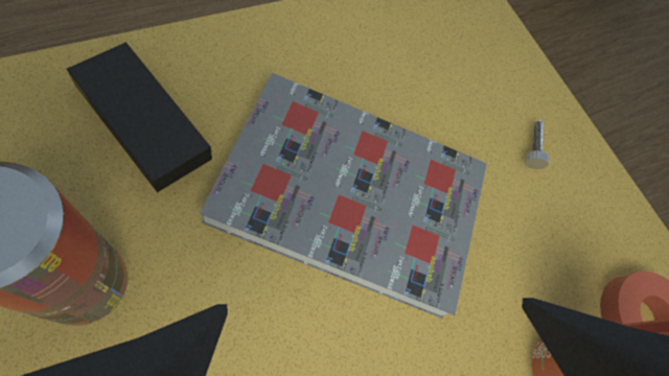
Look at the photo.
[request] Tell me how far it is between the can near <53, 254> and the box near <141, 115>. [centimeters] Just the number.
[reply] 16.3
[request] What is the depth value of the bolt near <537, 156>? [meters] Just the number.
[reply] 0.385
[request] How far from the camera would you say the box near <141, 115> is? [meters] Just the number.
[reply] 0.316
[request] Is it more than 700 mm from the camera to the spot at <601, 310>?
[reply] no
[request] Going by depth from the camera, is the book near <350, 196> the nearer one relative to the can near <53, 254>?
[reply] no
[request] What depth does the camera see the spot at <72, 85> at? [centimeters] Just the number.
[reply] 33.7
